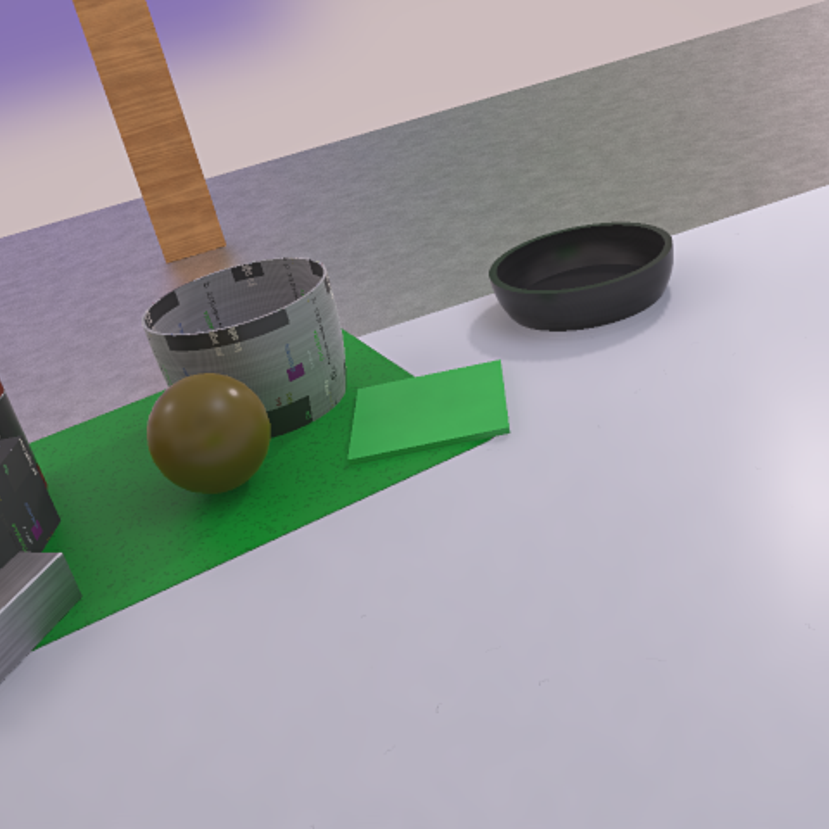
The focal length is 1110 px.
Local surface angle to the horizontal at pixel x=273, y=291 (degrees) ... 88°
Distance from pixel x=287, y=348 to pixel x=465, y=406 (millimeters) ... 97 mm
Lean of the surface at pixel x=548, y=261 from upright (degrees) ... 18°
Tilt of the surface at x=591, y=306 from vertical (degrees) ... 13°
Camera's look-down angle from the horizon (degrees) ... 26°
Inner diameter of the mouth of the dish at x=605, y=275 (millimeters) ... 102 mm
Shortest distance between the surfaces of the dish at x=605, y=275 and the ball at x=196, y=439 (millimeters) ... 165 mm
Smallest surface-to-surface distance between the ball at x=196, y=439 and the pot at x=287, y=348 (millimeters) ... 7 mm
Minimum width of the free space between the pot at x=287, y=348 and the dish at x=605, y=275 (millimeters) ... 95 mm
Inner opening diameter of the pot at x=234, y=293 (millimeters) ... 100 mm
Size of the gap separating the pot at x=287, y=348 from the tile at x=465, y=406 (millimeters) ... 9 mm
